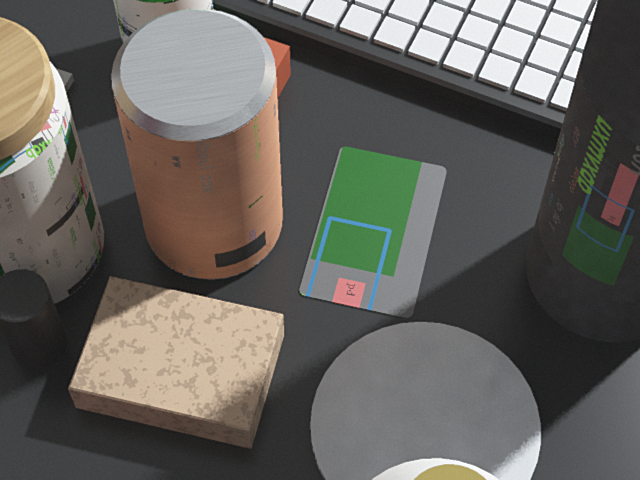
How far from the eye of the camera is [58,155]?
524mm

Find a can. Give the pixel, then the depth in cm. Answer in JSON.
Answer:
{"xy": [202, 140], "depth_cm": 50.9}

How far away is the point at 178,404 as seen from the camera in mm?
555

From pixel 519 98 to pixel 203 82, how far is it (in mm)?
195

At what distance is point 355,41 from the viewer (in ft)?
2.180

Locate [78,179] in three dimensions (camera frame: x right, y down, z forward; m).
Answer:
(-0.102, -0.026, 0.553)

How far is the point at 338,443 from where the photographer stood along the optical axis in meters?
0.566

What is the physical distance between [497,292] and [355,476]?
0.373 feet

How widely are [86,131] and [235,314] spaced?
141 millimetres

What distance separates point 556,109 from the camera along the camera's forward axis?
0.643m

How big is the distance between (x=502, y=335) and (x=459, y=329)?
2.0 cm

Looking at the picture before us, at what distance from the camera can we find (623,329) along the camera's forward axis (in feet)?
1.914

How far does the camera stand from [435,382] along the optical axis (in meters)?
0.580

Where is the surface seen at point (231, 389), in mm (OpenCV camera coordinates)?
(-38, 64, 559)

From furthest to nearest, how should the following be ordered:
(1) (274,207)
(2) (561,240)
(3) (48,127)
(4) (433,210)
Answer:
(4) (433,210), (1) (274,207), (2) (561,240), (3) (48,127)

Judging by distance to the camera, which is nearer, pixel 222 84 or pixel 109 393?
pixel 222 84

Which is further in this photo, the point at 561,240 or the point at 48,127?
the point at 561,240

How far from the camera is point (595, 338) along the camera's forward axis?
59.4cm
